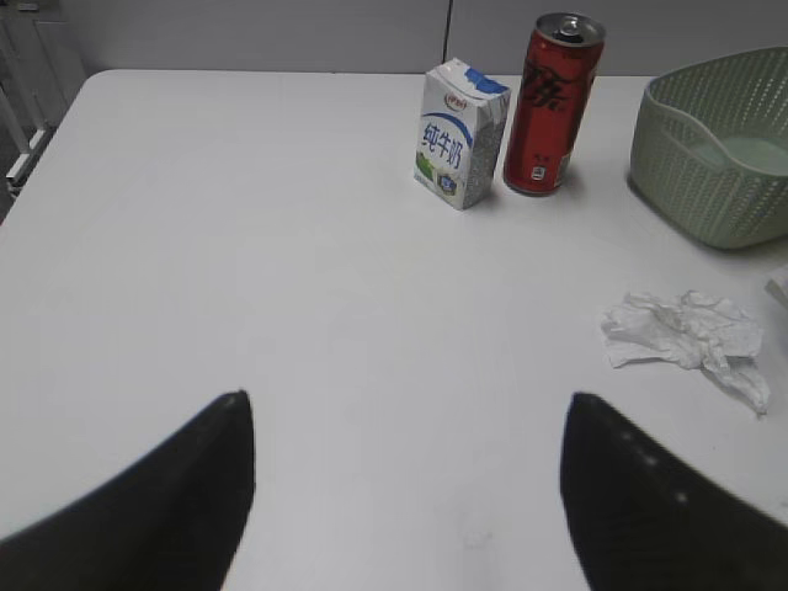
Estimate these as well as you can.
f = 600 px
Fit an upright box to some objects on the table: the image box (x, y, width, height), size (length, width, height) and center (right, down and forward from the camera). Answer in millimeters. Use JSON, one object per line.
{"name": "crumpled white tissue", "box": [601, 291, 169, 124], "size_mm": [107, 75, 17], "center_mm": [202, 26, 423]}

